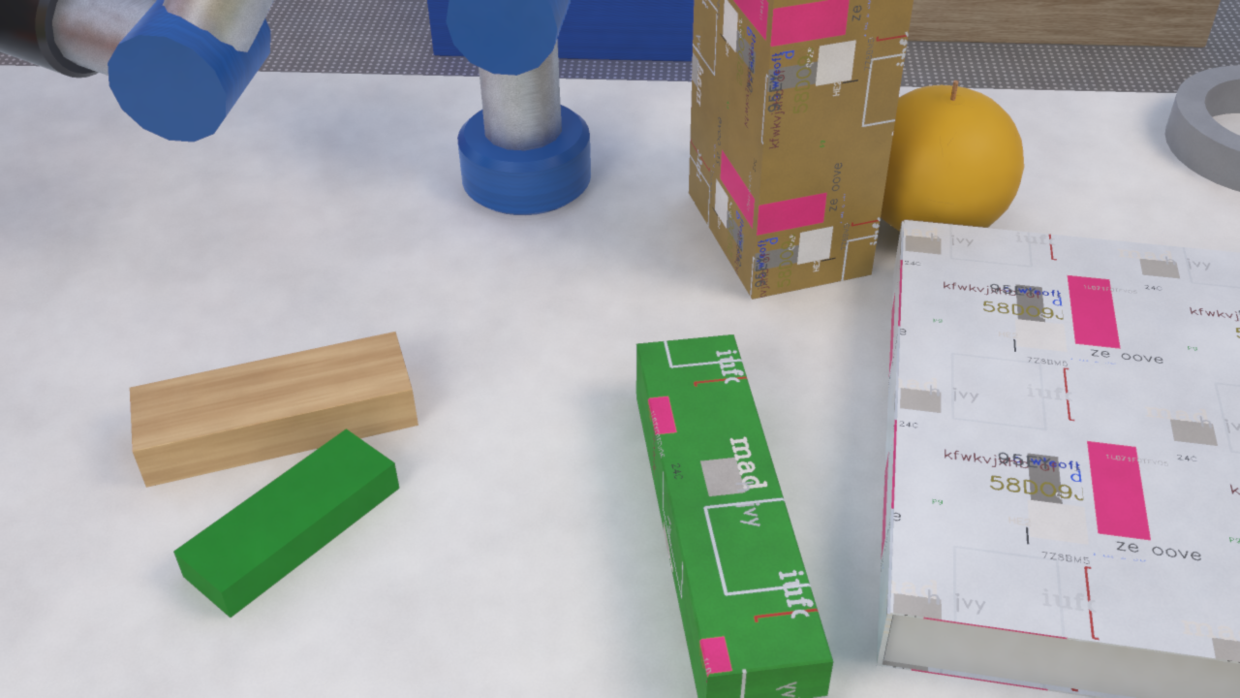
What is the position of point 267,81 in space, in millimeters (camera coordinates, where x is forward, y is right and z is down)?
(818, -227, -172)

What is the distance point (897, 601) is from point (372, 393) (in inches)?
9.69

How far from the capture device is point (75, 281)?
0.666 metres

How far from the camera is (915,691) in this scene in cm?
47.6

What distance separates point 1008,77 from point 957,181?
2178 mm

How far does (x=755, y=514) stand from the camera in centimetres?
49.6

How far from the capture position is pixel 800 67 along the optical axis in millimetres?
564

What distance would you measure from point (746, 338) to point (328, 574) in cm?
23.2

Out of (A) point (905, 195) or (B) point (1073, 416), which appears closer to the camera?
(B) point (1073, 416)

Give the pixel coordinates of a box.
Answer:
[728,526]

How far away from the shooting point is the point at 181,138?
1.979ft

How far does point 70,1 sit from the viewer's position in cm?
61.2

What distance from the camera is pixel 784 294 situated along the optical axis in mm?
652

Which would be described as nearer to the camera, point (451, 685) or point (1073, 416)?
point (451, 685)

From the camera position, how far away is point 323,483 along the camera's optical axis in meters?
0.536

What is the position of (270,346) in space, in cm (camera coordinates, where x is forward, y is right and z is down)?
(62.6, -17.2, -0.1)

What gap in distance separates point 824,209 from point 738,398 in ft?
0.424

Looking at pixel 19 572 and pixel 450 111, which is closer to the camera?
pixel 19 572
